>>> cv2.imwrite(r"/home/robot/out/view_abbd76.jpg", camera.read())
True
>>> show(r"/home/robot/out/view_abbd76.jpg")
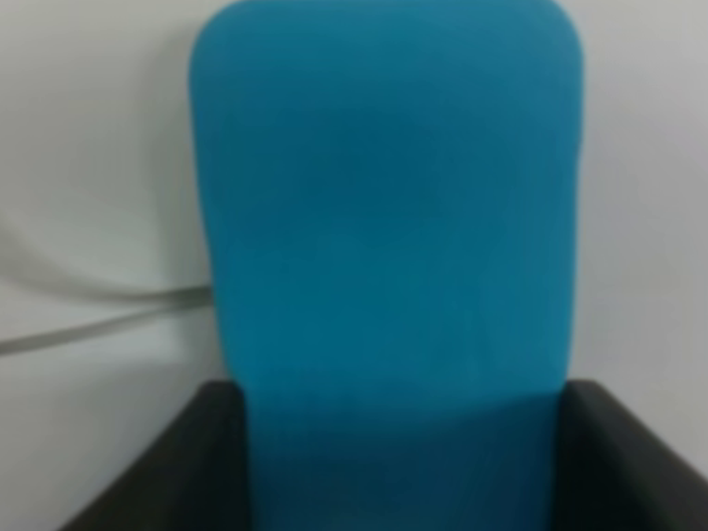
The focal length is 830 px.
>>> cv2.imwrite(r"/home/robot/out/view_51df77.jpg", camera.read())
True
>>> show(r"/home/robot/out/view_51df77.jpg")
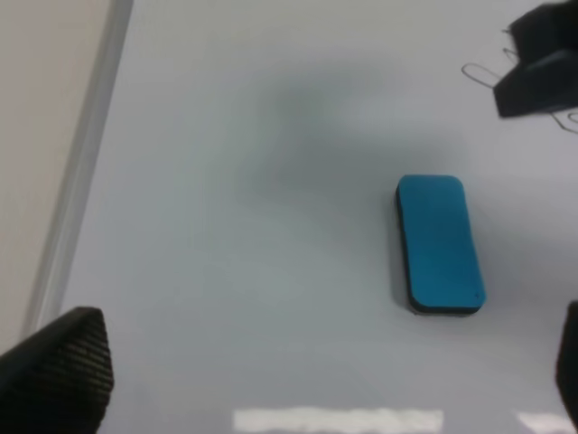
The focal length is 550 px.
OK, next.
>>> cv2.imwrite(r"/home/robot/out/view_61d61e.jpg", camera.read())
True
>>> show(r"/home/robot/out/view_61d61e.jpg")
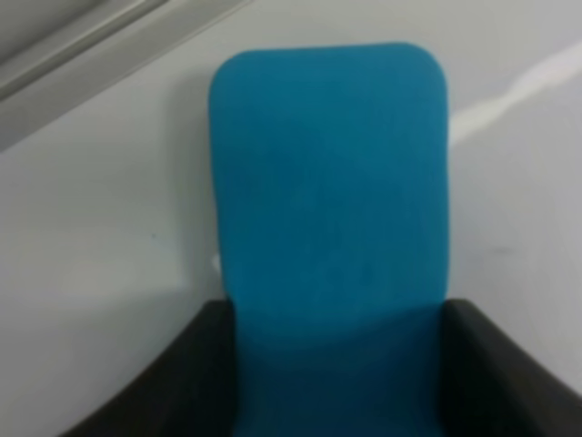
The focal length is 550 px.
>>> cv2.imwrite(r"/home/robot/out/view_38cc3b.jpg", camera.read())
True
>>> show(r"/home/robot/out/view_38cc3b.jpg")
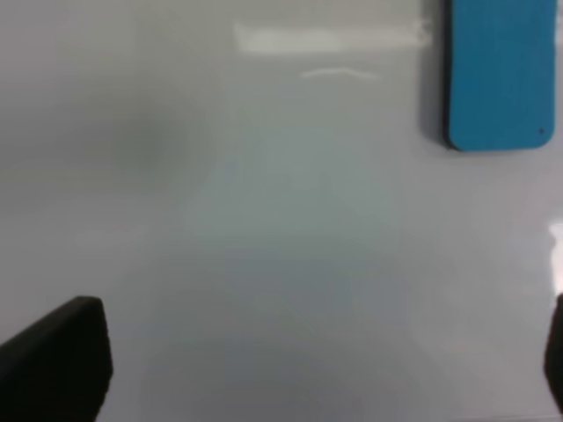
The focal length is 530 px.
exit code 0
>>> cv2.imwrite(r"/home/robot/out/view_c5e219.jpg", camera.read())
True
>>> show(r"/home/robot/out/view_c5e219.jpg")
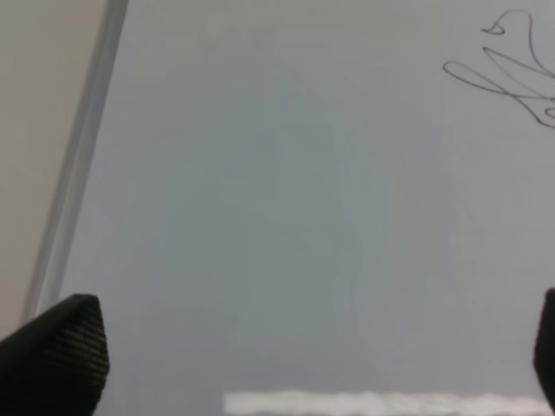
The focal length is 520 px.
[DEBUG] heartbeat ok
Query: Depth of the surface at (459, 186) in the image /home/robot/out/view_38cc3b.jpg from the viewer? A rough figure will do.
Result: It's 28 centimeters away.
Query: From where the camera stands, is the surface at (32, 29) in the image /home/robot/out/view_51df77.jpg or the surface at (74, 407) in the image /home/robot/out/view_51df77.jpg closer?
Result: Closer: the surface at (74, 407) in the image /home/robot/out/view_51df77.jpg
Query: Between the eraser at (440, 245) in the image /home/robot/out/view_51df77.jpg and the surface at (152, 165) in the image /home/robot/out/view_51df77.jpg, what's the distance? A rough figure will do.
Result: About 24 centimeters.
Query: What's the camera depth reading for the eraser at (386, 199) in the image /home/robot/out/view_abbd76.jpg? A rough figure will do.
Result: Looks like 11 centimeters.
